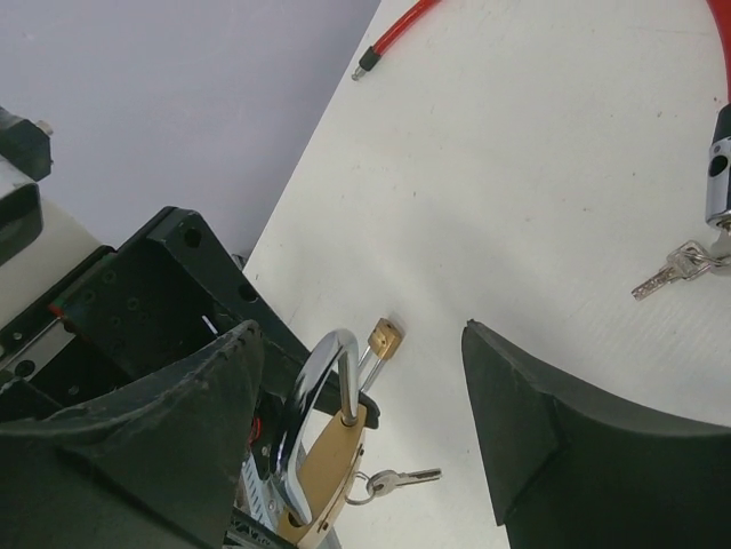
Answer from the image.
(1) Is the padlock at <313, 492> or the key at <689, 262> nearer my end effector? Return JSON.
Solution: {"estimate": "padlock"}
